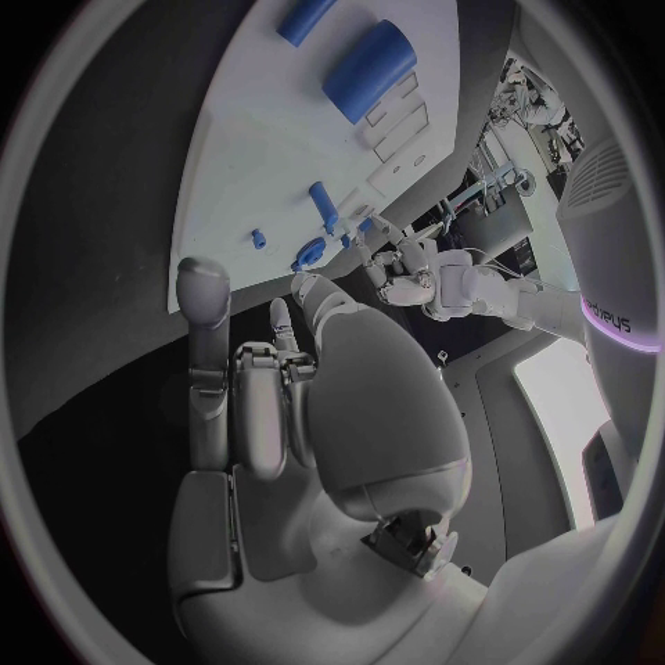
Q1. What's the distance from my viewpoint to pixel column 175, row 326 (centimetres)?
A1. Approximately 24.4 cm.

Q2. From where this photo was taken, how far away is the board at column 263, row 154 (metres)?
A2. Approximately 0.103 m.

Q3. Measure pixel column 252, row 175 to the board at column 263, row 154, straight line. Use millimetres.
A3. Approximately 16 mm.

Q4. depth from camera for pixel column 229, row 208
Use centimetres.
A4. Approximately 12.4 cm.

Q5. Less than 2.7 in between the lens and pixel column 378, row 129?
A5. No.

